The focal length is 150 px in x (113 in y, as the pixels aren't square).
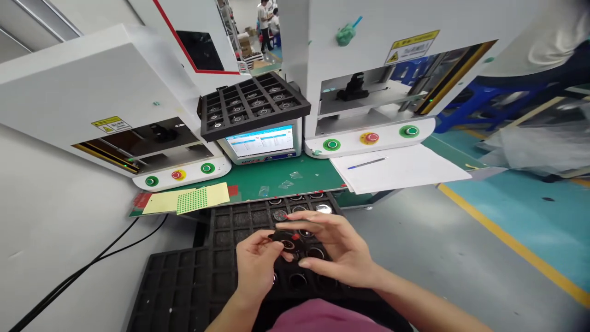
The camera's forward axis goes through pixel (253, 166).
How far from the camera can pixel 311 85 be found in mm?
357

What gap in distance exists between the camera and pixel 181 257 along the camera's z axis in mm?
611

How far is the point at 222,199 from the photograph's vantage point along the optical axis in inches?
21.02

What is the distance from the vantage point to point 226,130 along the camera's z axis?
0.411 meters

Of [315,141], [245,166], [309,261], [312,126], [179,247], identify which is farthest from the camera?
[179,247]

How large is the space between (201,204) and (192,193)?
0.081m

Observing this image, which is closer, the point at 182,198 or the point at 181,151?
the point at 182,198

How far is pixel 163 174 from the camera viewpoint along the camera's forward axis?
615 millimetres

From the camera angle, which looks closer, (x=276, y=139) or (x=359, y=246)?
(x=359, y=246)

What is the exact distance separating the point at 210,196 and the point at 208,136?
30.2 centimetres

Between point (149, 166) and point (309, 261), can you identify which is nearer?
point (309, 261)

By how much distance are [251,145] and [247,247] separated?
398mm

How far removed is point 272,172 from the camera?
576 millimetres

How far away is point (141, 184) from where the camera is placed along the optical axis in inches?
24.72

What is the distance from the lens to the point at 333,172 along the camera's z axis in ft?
1.692

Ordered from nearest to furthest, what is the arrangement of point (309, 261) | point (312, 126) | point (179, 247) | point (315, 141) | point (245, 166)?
point (309, 261)
point (312, 126)
point (315, 141)
point (245, 166)
point (179, 247)

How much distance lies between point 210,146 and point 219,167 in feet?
0.395

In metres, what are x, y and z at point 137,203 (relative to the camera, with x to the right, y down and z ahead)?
(-0.500, 0.212, 0.633)

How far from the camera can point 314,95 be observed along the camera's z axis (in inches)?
14.74

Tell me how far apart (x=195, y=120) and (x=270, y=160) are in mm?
330

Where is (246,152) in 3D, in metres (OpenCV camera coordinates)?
(-0.027, -0.070, 0.550)

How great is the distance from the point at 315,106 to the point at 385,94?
32.1cm

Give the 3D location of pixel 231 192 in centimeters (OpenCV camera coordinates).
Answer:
(-8.2, 13.1, 54.8)
